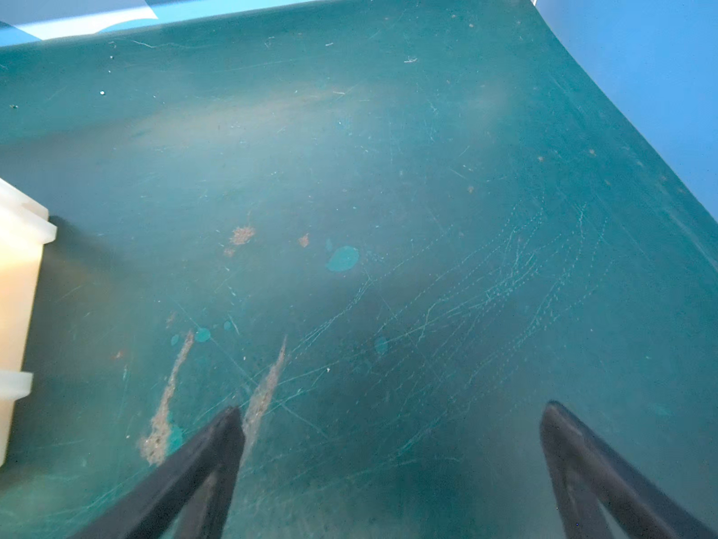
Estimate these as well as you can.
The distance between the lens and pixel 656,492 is 6cm.
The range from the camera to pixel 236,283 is 19cm.
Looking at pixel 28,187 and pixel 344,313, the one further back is pixel 28,187.
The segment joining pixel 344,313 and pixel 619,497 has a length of 13cm.
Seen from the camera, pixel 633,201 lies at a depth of 19cm.
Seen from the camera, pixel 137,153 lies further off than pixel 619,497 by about 18cm.
